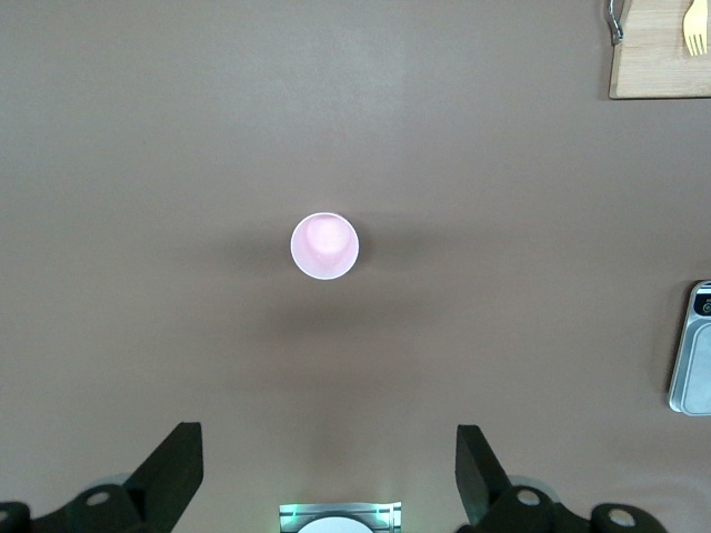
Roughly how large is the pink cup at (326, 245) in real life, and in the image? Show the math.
Real size ≈ 8.2 cm
Edges: (291, 245), (358, 245)
Apparent size = 358 - 291 = 67 px
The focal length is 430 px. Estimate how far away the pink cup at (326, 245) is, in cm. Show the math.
Distance = focal length * real size / apparent size = 430 * 8.2 / 67 = 52.6 cm
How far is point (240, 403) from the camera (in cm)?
62.5
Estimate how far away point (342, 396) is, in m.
0.63
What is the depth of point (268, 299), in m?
0.58
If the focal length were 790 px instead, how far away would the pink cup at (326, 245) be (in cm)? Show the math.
Distance = focal length * real size / apparent size = 790 * 8.2 / 67 = 96.7 cm
